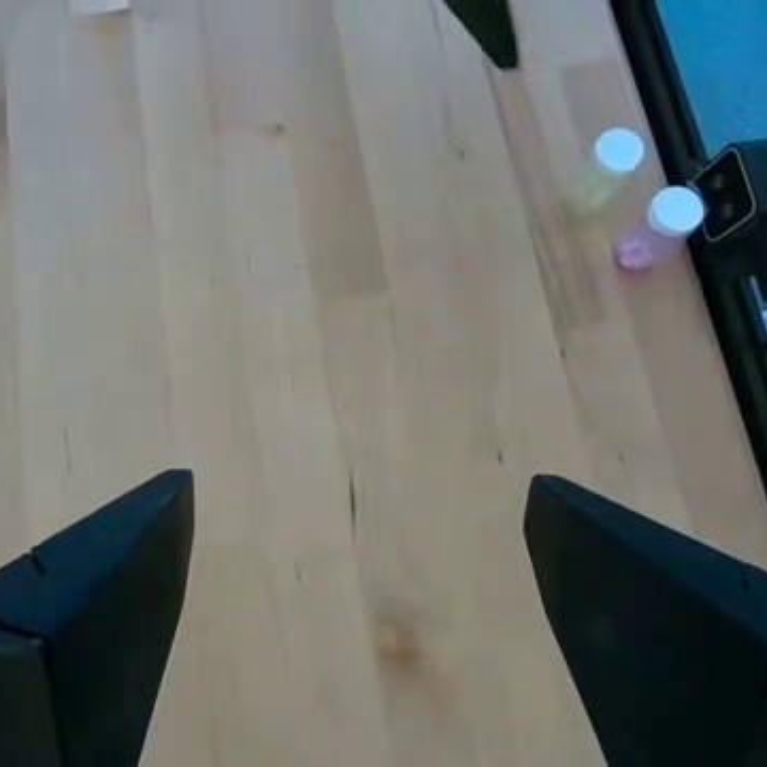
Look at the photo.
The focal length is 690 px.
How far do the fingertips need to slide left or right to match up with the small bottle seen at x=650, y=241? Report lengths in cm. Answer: Right: 19.8 cm
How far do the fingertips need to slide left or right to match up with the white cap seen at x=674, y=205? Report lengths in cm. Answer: Right: 19.1 cm
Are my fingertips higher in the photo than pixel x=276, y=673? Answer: Yes
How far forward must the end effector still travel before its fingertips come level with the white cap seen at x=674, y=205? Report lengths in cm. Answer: 28.7 cm
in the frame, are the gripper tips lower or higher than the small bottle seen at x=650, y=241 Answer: Lower
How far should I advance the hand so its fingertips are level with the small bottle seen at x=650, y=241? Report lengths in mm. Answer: 319 mm
